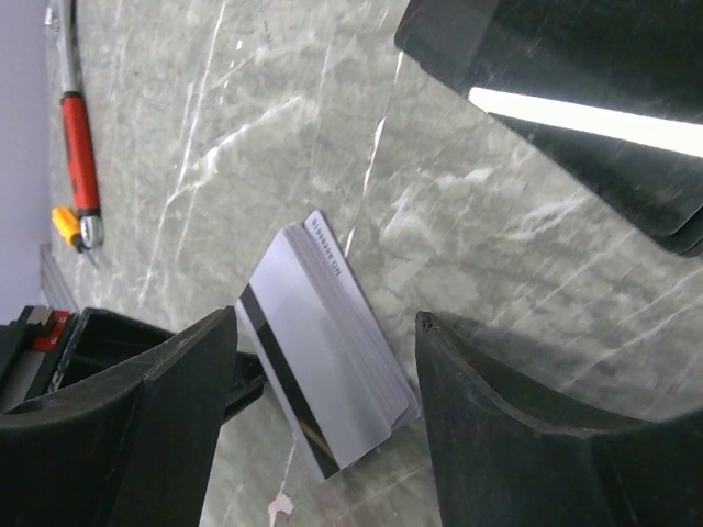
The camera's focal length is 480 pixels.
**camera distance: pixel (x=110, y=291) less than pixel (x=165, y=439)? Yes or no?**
No

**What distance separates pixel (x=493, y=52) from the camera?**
Approx. 4.6 inches

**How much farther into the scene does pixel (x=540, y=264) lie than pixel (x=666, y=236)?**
Approx. 1.1 inches

